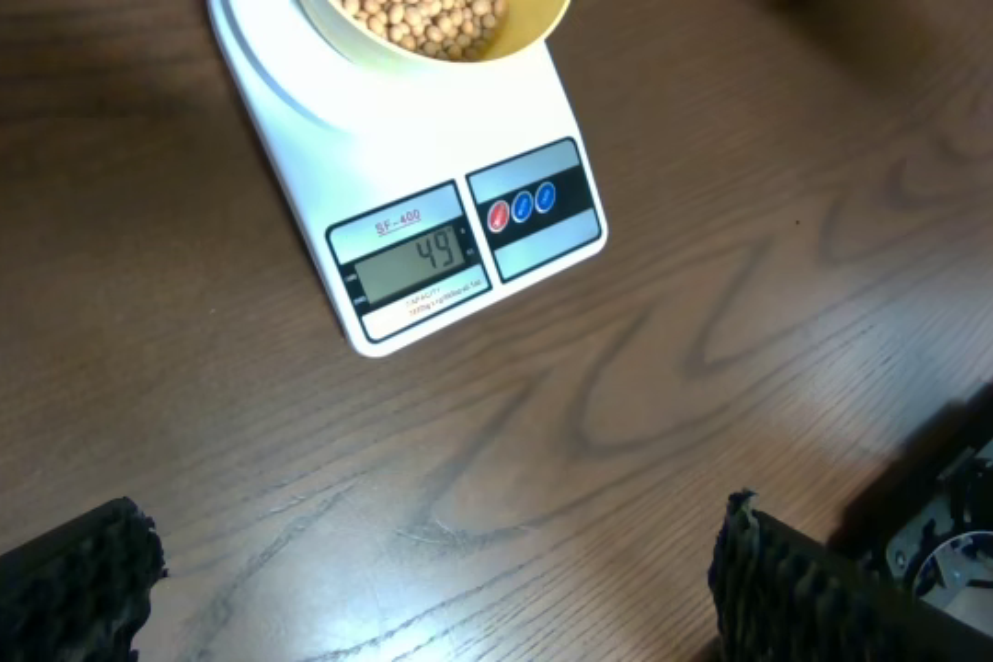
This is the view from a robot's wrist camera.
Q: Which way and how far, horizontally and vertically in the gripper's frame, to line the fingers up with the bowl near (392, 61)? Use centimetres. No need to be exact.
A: Left: 2 centimetres and up: 6 centimetres
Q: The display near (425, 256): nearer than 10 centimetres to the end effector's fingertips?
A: Nope
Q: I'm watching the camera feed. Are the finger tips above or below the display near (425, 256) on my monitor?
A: Below
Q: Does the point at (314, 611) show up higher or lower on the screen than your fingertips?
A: Lower
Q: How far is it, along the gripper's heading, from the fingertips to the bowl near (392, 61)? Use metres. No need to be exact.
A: About 0.17 metres
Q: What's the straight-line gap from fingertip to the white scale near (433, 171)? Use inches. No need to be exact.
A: About 8 inches
